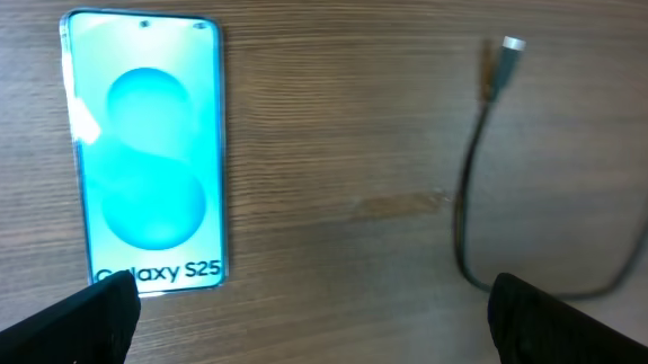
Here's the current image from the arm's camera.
1. In the wrist cam, what up/down offset separates the end effector's pointing axis from the phone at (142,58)?
A) down: 4.0 cm
B) up: 4.0 cm
B) up: 4.0 cm
2. How far must the jaws travel forward to reach the level of the phone?
A) 5.4 cm
B) 11.0 cm
B) 11.0 cm
3. Is the phone on the left or right of the gripper as seen in the photo?
A) right
B) left
B) left
